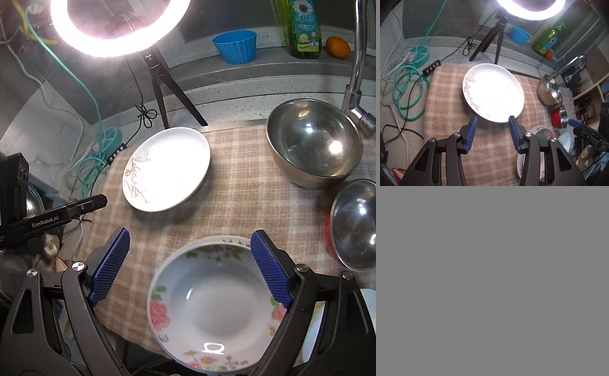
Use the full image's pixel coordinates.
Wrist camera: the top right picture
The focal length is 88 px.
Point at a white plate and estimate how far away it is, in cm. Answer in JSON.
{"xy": [493, 91], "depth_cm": 25.7}
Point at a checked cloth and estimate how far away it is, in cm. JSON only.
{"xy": [448, 100], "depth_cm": 19.4}
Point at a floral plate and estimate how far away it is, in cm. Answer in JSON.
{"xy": [519, 164], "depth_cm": 16.1}
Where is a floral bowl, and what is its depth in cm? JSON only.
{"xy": [541, 130], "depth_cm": 22.0}
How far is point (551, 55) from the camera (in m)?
0.47
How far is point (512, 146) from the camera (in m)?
0.20
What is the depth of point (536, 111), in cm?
29.4
